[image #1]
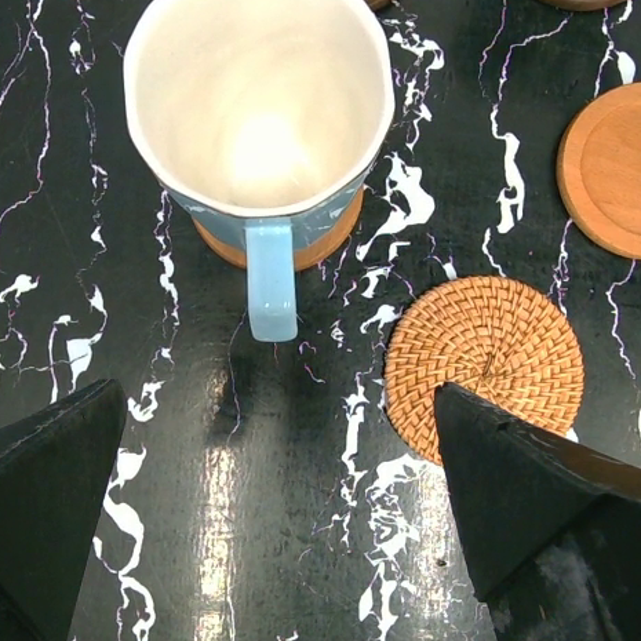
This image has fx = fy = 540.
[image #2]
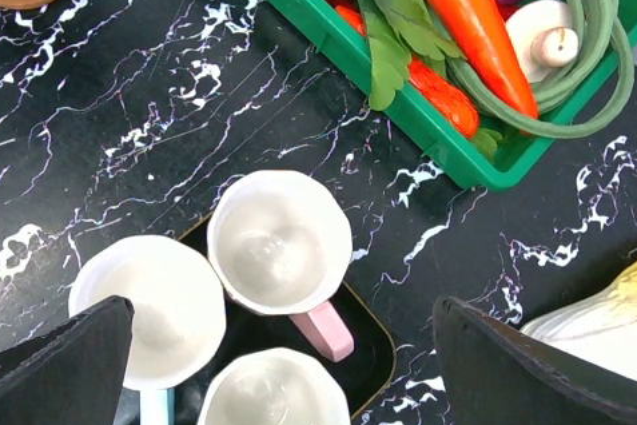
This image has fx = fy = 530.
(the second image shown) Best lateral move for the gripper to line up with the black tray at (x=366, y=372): right.
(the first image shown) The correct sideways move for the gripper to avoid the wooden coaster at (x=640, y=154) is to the left.
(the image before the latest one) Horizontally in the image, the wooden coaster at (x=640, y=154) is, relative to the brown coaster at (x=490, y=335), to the right.
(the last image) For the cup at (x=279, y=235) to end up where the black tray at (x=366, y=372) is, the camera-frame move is 2.6 in to the right, 4.1 in down and 2.6 in forward.
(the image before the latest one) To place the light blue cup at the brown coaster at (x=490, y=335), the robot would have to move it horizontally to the right in the image.
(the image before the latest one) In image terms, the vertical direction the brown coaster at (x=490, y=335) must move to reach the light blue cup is up.
